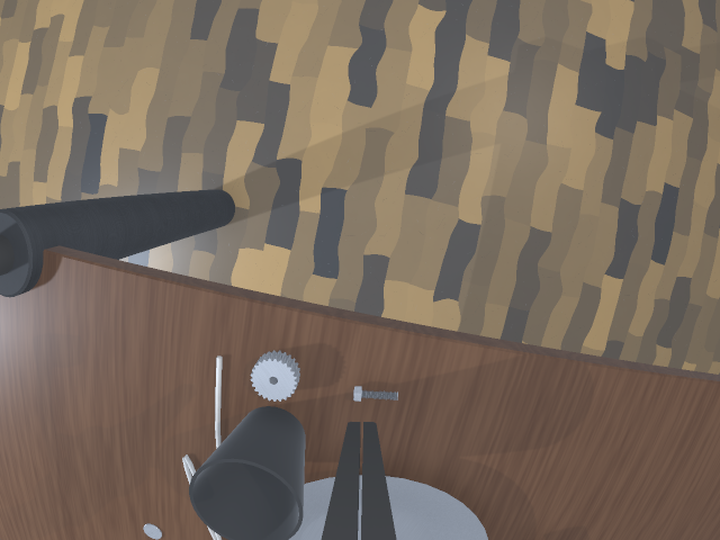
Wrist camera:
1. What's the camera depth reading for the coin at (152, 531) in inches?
17.1
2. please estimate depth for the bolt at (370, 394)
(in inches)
14.9
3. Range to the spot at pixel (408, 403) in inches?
15.3
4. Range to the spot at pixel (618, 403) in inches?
15.1
